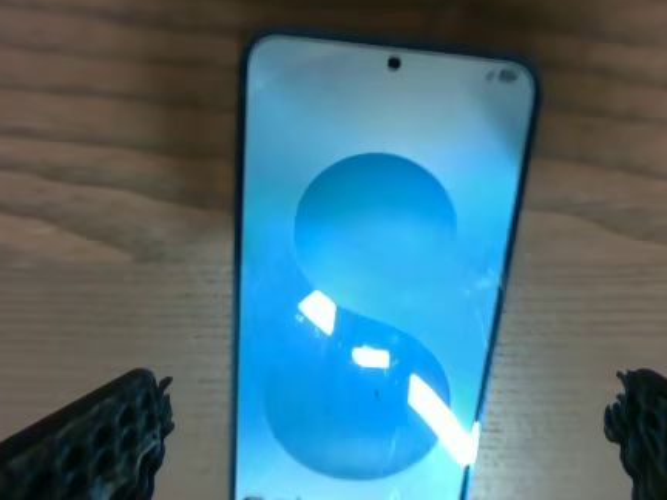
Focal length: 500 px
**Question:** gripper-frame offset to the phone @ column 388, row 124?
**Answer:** Right: 0.1 cm, up: 3.9 cm and forward: 5.3 cm

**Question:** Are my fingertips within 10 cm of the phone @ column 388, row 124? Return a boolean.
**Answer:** True

